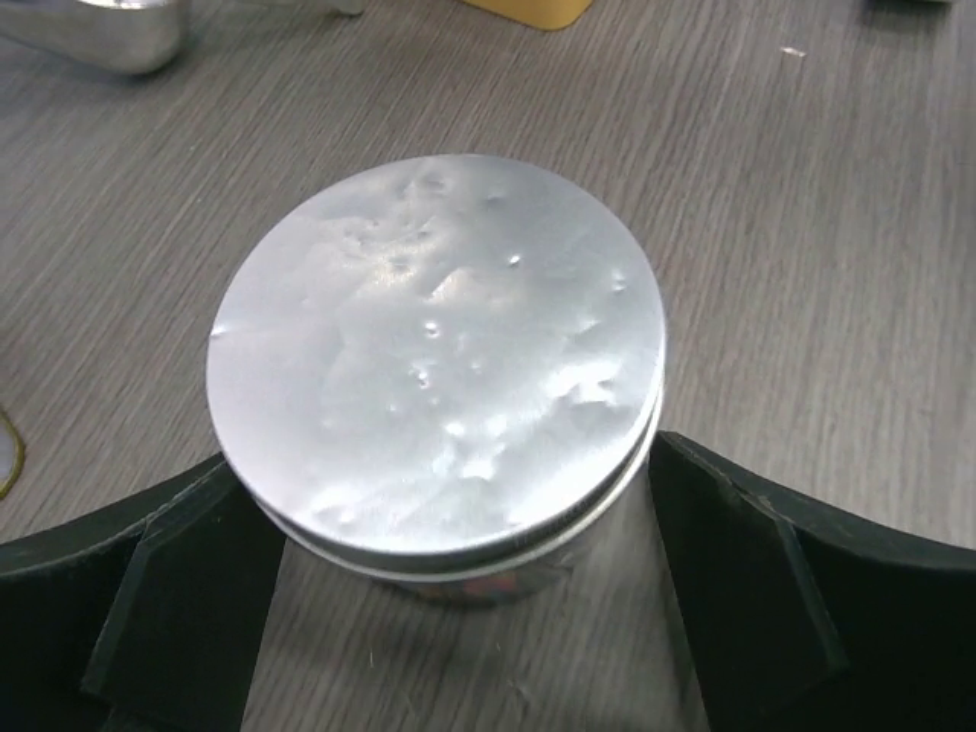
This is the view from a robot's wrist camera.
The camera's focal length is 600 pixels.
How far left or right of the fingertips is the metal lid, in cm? Left 0.6 centimetres.
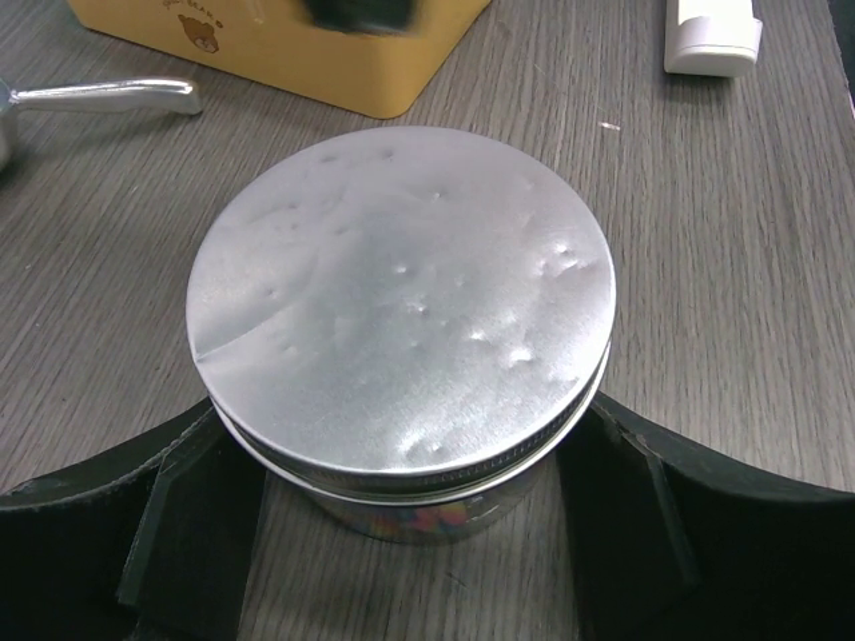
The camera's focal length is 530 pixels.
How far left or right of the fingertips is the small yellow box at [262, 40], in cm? Left 6.3 centimetres.
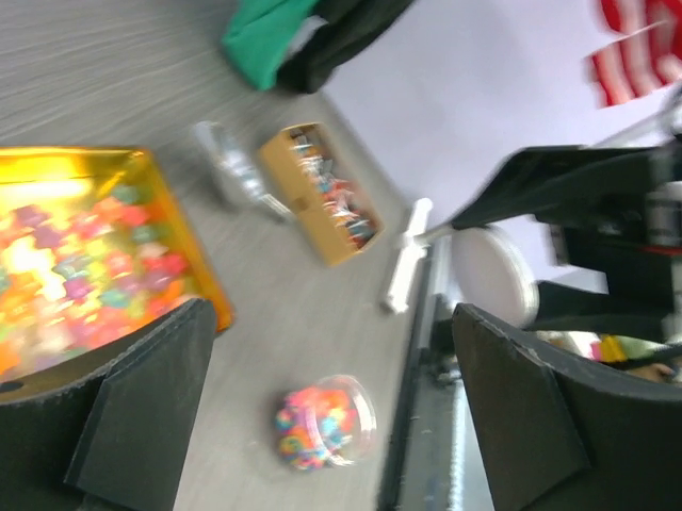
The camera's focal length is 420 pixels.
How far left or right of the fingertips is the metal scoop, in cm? Left 10.1 centimetres.
